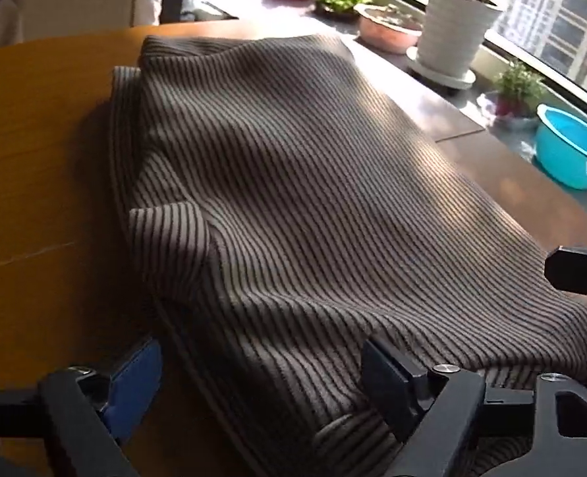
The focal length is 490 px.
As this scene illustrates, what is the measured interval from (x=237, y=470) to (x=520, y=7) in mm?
2327

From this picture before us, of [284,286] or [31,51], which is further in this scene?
[31,51]

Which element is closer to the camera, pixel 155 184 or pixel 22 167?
pixel 155 184

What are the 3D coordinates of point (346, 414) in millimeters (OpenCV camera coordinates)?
(16, 52, 139)

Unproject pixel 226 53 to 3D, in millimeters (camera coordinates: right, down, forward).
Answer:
(-41, -115, 291)

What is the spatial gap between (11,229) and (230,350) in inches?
5.35

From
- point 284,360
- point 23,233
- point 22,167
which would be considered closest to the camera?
point 284,360

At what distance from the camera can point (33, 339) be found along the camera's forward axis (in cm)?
17.8

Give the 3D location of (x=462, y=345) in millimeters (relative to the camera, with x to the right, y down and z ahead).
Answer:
(60, 38, 166)

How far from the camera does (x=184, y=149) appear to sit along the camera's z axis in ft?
0.768

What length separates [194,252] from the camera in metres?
0.191

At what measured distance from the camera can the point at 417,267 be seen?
211 millimetres

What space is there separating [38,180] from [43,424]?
0.204 m

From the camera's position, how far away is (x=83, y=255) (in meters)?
0.218

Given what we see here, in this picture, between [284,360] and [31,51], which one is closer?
[284,360]

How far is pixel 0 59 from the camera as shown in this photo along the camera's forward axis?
0.340m

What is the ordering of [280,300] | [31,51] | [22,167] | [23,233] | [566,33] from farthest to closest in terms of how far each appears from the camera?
[566,33]
[31,51]
[22,167]
[23,233]
[280,300]

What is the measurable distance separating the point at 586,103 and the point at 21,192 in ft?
6.951

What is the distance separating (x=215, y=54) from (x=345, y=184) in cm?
12.8

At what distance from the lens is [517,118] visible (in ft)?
6.072

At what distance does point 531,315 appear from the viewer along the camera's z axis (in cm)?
19.3

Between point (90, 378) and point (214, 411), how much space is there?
7.8cm

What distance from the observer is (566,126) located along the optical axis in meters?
1.694
